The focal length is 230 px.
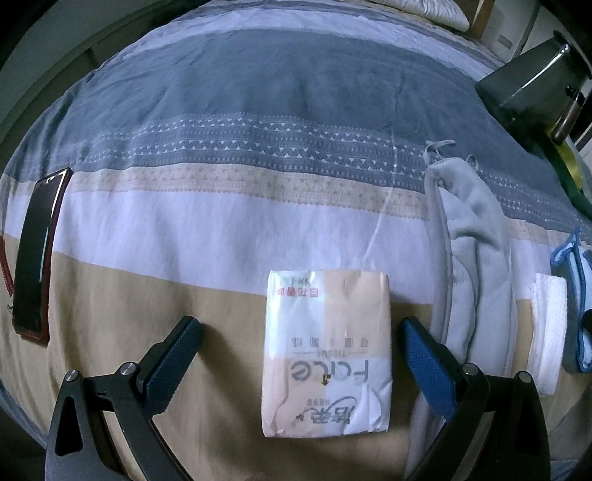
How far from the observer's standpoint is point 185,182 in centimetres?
12.7

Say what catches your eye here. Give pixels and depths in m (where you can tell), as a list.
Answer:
- light grey cloth [470, 254]: 0.092 m
- red case [36, 254]
- folded white waffle cloth [548, 330]

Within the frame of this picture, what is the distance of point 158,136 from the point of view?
5.65 inches

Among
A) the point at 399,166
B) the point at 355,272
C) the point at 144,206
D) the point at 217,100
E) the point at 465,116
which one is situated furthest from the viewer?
the point at 465,116

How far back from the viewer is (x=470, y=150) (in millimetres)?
161

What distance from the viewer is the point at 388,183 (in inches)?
5.29

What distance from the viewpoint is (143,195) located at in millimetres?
123

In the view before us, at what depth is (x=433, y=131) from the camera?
0.164 m

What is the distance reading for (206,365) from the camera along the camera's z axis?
92 mm

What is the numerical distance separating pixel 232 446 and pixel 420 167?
0.200 m

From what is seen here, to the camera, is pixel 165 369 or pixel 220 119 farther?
pixel 220 119

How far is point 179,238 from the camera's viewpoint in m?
0.114

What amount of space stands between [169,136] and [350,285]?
158 millimetres

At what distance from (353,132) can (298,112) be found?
4.2 centimetres

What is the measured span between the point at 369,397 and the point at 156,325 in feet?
0.335

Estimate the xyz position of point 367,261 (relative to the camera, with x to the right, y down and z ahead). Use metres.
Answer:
(0.036, 0.010, 0.115)

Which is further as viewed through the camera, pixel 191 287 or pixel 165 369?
pixel 191 287

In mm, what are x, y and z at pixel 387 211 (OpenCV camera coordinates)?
(52, -17, 126)
